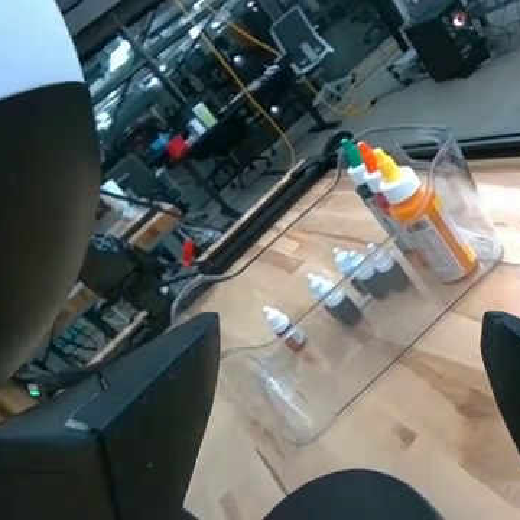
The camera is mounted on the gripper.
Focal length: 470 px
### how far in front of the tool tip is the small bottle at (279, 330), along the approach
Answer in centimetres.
28.7

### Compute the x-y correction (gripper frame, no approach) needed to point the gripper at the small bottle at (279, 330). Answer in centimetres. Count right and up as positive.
-4.7, -15.9

